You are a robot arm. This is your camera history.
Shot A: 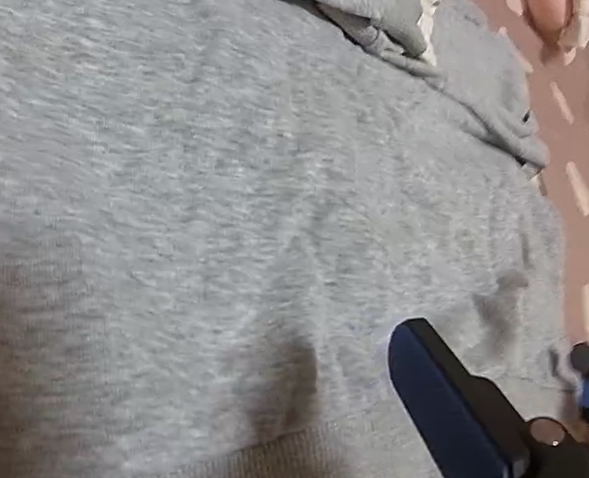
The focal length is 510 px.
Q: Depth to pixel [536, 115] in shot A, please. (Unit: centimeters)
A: Depth: 52.6 cm.
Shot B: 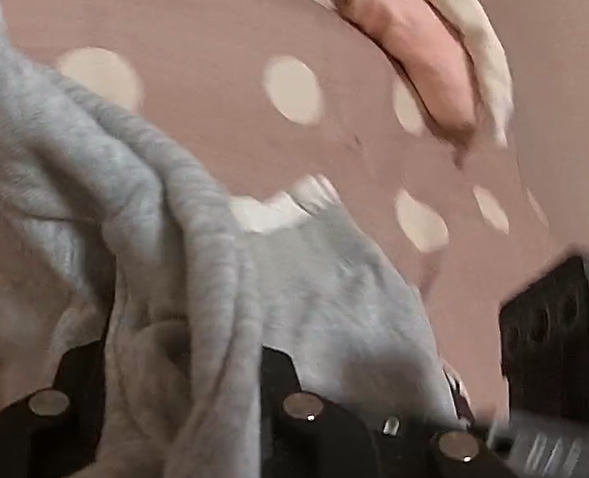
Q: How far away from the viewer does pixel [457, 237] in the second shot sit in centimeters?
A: It's 55.9 cm away.
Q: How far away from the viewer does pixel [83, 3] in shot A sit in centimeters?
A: The depth is 13.7 cm.
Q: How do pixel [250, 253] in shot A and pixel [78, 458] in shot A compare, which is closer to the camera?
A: Pretty sure it's pixel [78, 458] in shot A.
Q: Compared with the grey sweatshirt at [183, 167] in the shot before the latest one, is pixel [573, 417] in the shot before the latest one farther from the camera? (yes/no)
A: Yes
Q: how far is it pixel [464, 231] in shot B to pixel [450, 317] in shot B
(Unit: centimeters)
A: Best guess: 15.2 cm.
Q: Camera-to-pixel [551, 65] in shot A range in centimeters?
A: Its depth is about 72.7 cm.
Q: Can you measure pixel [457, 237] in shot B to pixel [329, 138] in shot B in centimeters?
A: Roughly 18.9 cm in a straight line.
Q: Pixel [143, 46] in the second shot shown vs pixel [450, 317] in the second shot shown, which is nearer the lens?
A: The closer one is pixel [143, 46] in the second shot shown.
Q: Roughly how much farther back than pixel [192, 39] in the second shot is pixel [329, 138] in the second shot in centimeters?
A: Around 8.4 cm, I think.
